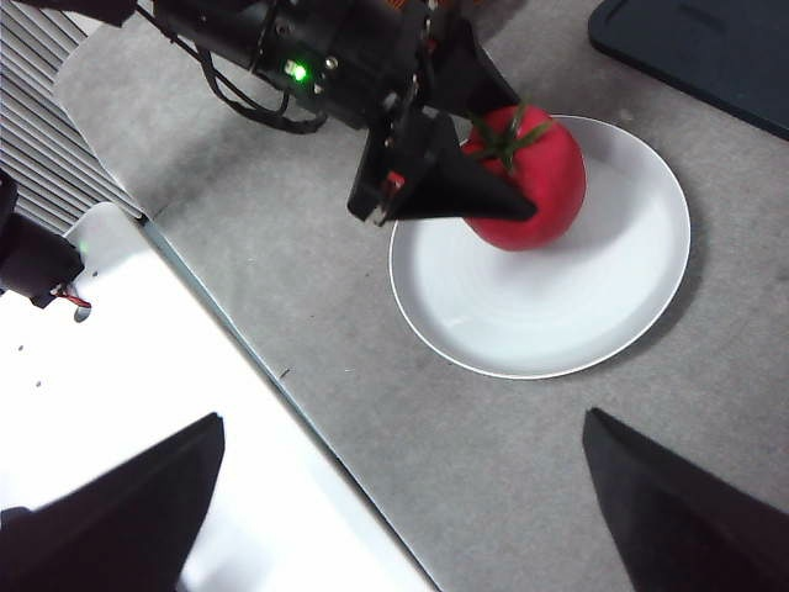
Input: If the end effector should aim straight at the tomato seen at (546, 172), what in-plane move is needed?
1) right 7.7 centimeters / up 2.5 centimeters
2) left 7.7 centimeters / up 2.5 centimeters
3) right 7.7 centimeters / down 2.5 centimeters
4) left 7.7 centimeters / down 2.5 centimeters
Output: 1)
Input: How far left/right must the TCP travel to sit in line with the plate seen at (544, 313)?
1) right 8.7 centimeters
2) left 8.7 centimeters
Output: 1)
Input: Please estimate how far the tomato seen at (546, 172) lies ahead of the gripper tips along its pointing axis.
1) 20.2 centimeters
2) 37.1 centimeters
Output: 1)
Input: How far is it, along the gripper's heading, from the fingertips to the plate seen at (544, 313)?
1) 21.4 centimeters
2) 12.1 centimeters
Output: 1)
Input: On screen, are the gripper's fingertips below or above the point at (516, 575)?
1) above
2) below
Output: 1)
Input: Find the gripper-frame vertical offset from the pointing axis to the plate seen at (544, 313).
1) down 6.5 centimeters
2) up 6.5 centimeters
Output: 1)
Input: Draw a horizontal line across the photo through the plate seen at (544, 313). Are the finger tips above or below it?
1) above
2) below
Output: 2)
